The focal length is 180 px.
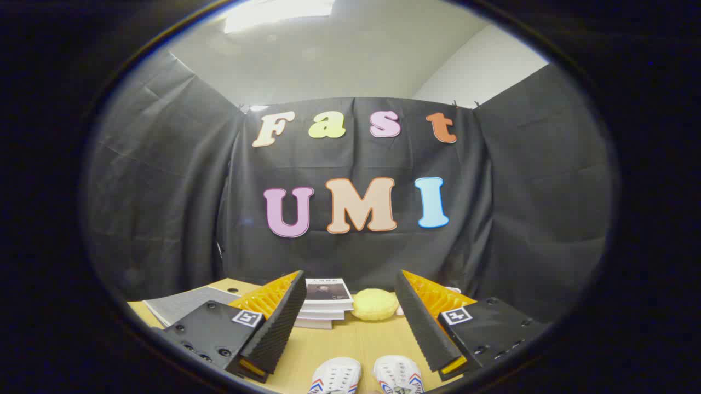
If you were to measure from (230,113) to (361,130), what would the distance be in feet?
3.286

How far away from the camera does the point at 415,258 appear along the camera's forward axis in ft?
2.785

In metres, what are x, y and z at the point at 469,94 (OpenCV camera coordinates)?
(1.028, -1.132, 1.059)

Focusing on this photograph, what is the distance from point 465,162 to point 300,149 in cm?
102.2

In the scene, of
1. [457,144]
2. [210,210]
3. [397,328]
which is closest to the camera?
[397,328]

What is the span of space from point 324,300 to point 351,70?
2.700 metres

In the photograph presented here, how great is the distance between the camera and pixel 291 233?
3.008ft

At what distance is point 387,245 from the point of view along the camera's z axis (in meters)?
0.882

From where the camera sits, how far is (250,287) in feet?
2.142

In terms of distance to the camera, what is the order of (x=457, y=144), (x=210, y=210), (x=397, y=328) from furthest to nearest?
(x=457, y=144) → (x=210, y=210) → (x=397, y=328)

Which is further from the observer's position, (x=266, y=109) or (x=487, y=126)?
(x=266, y=109)

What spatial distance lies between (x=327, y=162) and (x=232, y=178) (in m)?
0.624

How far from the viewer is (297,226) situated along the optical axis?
3.029 feet

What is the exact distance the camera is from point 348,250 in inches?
35.16

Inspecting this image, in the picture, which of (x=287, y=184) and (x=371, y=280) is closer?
(x=371, y=280)

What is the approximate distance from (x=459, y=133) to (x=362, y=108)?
68.2cm

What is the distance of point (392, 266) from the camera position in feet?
2.795

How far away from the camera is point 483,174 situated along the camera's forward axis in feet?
2.992

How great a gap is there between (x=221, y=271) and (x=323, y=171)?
97.3 centimetres

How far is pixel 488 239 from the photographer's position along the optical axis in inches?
32.49

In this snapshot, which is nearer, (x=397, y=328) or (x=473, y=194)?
(x=397, y=328)

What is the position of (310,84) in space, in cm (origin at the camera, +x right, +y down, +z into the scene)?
(-62.5, -192.4, 192.5)

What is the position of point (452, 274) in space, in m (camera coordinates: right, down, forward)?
(0.532, 0.444, 0.813)
